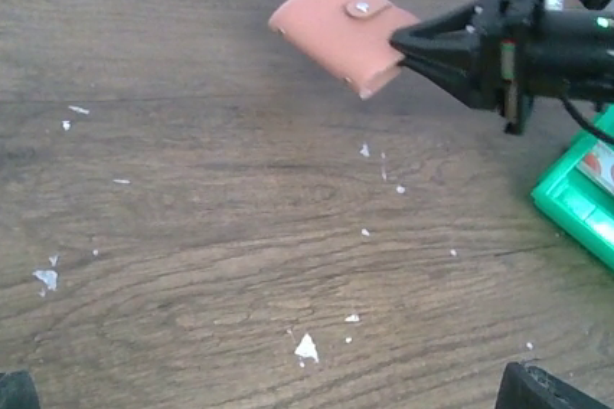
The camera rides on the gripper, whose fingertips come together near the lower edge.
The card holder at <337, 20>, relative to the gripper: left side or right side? Right
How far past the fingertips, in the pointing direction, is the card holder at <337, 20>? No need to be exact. About 39 cm
